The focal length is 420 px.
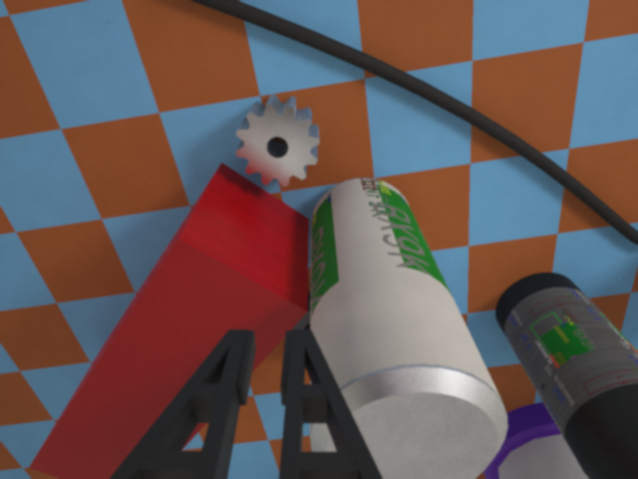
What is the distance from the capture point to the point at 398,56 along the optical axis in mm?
188

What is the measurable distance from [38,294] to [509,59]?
0.281m

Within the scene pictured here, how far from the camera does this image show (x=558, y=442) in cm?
28.2

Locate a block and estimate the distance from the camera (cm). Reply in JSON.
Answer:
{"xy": [183, 319], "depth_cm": 16.0}

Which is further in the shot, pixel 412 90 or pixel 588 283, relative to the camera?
pixel 588 283

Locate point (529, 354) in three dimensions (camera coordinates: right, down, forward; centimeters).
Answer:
(10.8, 5.9, 21.8)

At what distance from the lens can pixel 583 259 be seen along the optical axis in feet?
0.795

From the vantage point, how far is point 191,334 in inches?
6.44

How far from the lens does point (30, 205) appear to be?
0.725 feet

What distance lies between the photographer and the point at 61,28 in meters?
0.181

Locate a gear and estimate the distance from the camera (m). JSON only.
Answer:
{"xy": [274, 152], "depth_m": 0.193}

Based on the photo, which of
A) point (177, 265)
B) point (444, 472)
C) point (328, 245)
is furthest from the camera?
point (328, 245)

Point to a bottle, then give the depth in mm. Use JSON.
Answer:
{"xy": [576, 370], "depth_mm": 190}

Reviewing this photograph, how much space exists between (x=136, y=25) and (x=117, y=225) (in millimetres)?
100

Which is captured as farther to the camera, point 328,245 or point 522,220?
point 522,220

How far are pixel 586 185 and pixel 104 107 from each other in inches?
9.53

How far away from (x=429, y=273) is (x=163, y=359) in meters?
0.109

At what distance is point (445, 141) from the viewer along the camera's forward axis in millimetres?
207

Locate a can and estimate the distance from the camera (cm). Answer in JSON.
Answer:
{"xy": [398, 340], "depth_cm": 11.0}

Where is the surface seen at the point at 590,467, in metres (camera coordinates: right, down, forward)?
(0.111, 0.093, 0.173)

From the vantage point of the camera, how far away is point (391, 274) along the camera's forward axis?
136mm
